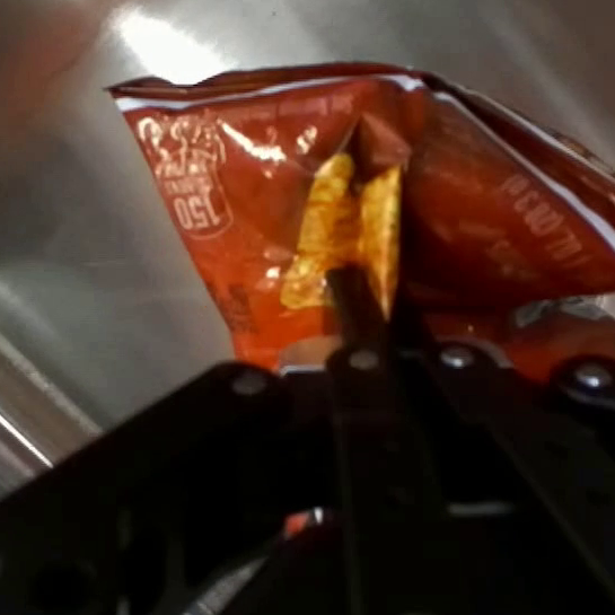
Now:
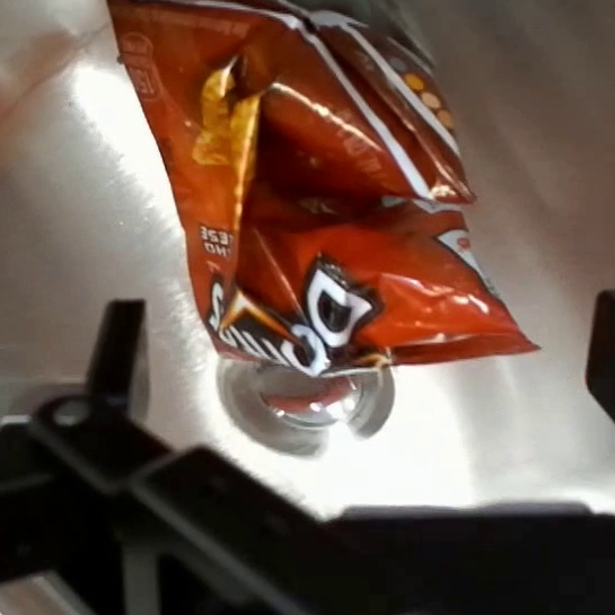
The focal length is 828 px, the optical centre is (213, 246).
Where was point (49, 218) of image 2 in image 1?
hidden
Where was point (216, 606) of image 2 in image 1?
on the gripper
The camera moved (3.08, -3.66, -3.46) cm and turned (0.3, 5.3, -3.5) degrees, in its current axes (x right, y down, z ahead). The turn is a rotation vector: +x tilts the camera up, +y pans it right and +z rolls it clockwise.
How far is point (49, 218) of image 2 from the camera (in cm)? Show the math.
Match in image 1: hidden, so can't triangulate
Estimated depth ≈ 28.5 cm
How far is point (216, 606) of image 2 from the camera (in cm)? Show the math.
Match in image 1: it moves with the camera, so can't triangulate
Estimated depth ≈ 8.5 cm
